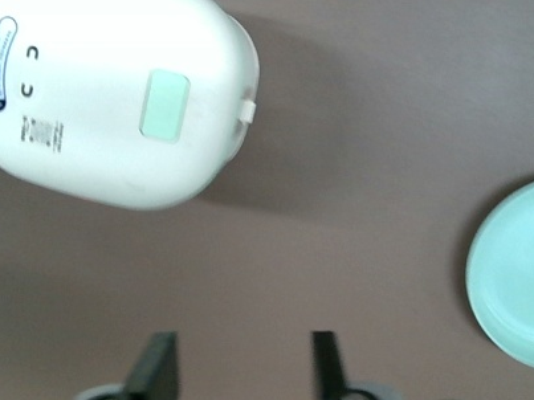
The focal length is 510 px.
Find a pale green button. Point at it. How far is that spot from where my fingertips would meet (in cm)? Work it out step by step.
Where the fingertips would meet: pixel (248, 344), depth ≈ 15.5 cm
Pale green button: pixel (166, 96), depth ≈ 33.2 cm
Ahead = object depth − fingertip depth = 33.2 − 15.5 = 17.7 cm
Right of the fingertips ≈ -6.4 cm
Down from the fingertips ≈ -10.1 cm
Distance = √(ahead² + right² + down²) = √(17.7² + (-6.4)² + (-10.1)²) = 21.4 cm
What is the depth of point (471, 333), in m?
0.528
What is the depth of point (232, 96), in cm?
34.8
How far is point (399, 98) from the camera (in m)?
0.498
